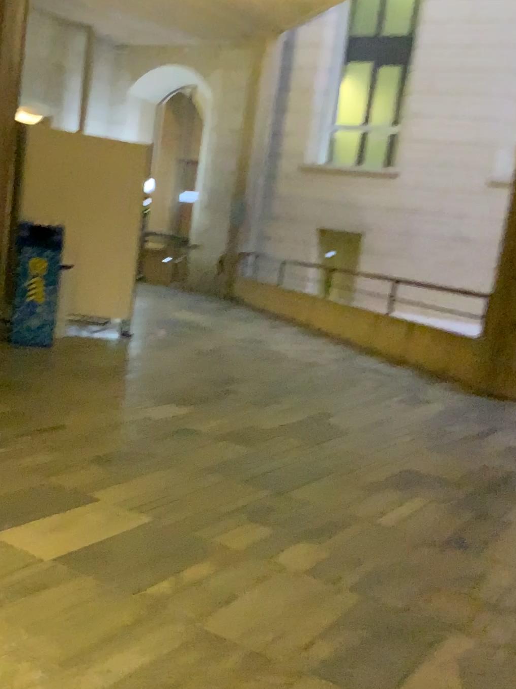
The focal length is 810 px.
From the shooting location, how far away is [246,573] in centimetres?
277

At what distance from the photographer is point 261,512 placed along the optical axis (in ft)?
11.3

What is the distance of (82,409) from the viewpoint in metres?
4.66

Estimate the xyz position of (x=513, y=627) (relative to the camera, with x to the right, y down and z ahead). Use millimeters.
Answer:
(834, 924, 2669)

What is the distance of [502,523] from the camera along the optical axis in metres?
3.77

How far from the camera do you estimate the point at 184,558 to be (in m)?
2.83

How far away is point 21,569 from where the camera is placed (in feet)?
8.25

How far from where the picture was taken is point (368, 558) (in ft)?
10.1

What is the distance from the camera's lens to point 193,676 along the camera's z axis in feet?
6.74

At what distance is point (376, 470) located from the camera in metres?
4.39

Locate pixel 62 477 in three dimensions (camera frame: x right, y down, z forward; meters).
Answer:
(-0.85, 0.58, 3.46)

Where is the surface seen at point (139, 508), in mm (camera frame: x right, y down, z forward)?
(-483, 667, 3258)
